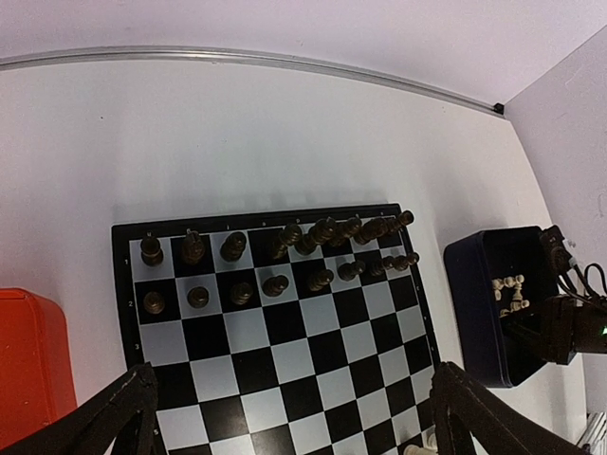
(1) What lateral offset do the fingertips have to make up to be aligned with the board at 302,372?
Solution: 6 millimeters to the right
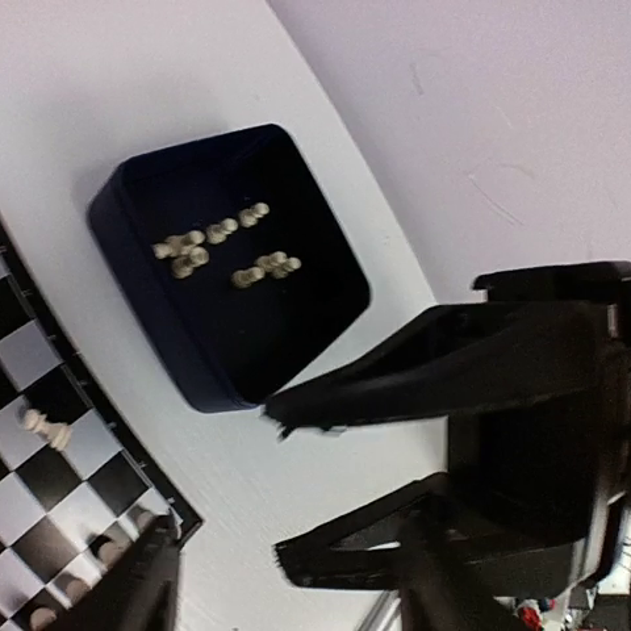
(2) What lateral offset do the fingertips have to make up to be aligned with the dark blue tray at 230,345?
Solution: 48 millimeters to the left
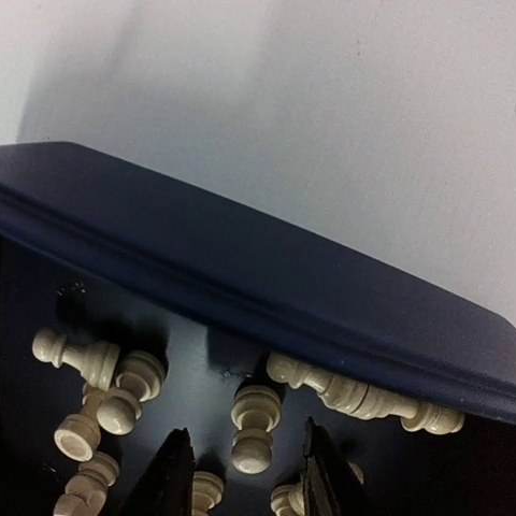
(3) What lateral offset do the fingertips have to make up to be aligned with the dark blue tray at 232,268?
Solution: 2 millimeters to the left
